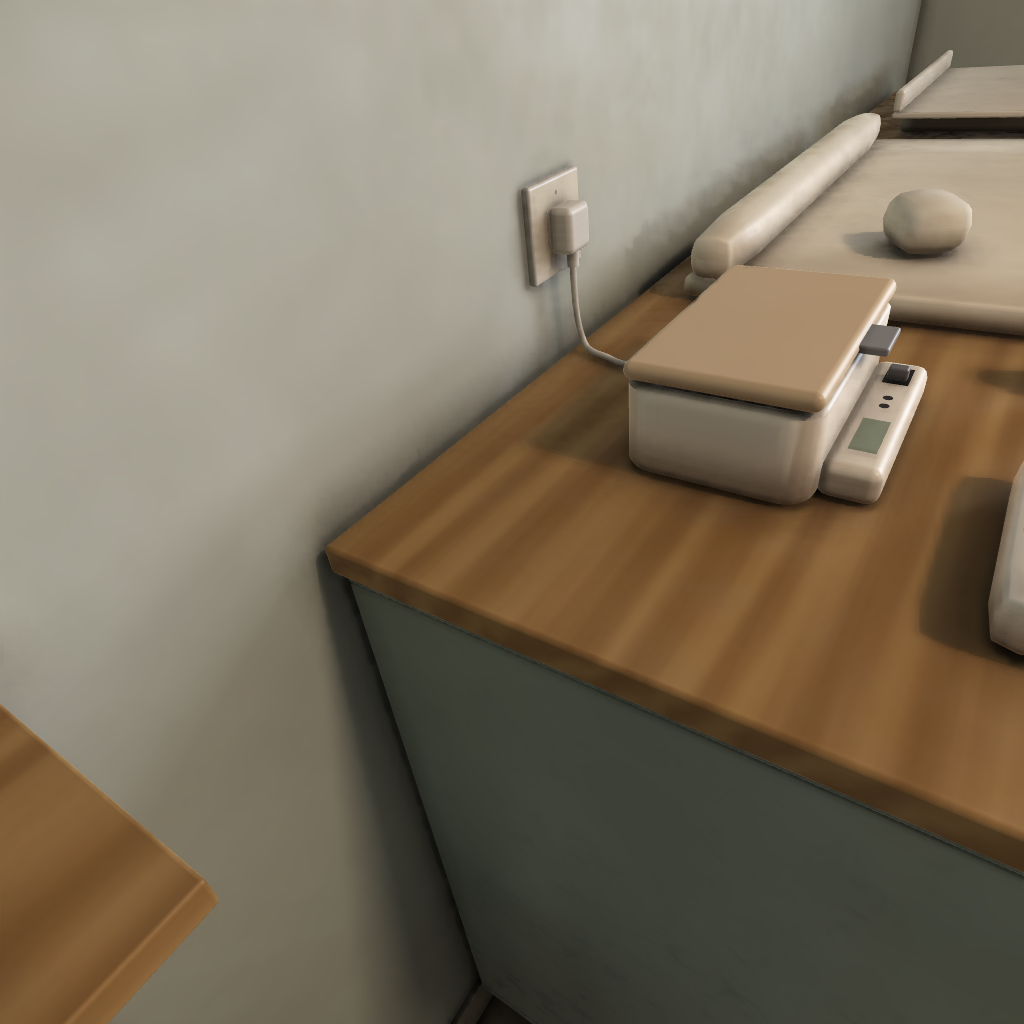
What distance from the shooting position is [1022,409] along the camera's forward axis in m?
0.535

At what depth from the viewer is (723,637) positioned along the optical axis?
1.268ft

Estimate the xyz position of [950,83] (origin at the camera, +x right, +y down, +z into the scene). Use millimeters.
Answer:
(883, -863, 1414)

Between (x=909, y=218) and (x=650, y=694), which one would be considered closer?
(x=650, y=694)

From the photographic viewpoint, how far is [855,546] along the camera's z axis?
1.422 ft

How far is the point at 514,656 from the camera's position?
45.1cm

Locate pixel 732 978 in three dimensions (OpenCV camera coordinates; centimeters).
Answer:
(16.6, 35.2, 53.0)

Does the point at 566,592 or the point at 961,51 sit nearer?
the point at 566,592

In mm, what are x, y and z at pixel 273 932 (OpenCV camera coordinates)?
(-196, 346, 579)

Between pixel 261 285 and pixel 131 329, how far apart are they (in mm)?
82

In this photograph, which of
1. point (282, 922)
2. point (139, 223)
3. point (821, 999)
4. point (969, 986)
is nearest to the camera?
point (139, 223)

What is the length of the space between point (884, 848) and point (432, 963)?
68.5cm

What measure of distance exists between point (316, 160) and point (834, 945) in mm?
568

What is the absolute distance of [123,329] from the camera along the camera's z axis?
1.153 ft

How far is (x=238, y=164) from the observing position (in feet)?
1.243

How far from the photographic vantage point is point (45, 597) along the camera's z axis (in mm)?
354

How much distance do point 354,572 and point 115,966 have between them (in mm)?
286

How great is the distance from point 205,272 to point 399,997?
80.3 cm

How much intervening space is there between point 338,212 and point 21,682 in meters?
0.320

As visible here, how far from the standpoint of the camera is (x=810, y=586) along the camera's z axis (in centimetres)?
41.0

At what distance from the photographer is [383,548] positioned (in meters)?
0.482

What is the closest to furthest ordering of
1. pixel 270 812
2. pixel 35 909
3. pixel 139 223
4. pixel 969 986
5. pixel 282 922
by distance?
pixel 35 909
pixel 139 223
pixel 969 986
pixel 270 812
pixel 282 922

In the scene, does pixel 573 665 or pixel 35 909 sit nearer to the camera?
pixel 35 909
